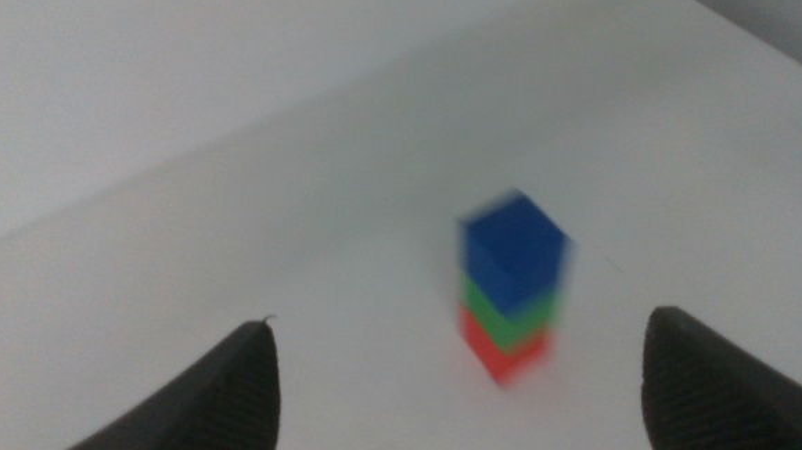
**how far is the blurred blue cube in front of gripper along the direction its pointing
Answer in a sentence.**
The forward distance from the fingertips along the tool axis to the blurred blue cube is 25.6 cm.

**How far to the side of the end effector does the blurred blue cube lie? Answer in a sentence.**
Measured left/right from the fingertips, the blurred blue cube sits 4.5 cm right.

